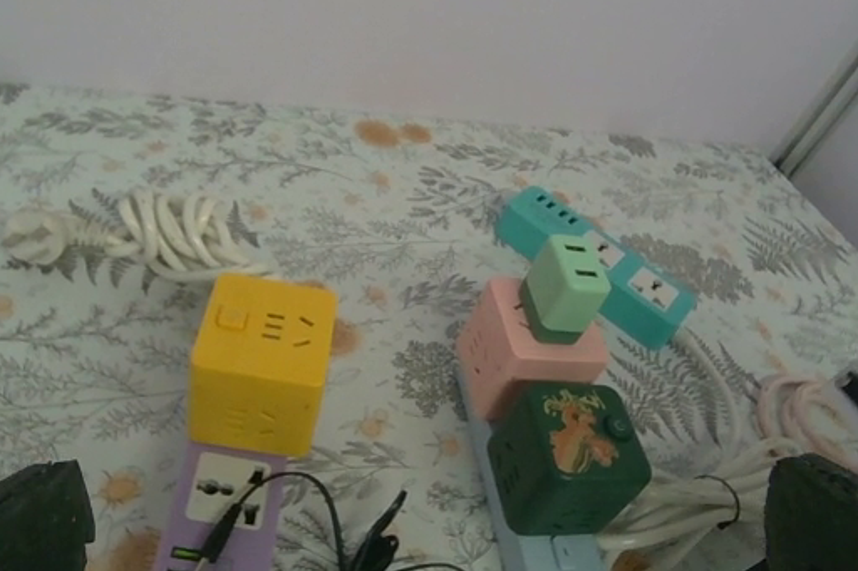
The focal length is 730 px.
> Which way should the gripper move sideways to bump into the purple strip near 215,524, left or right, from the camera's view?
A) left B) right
A) left
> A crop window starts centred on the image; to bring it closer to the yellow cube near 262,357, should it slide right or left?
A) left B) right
A) left
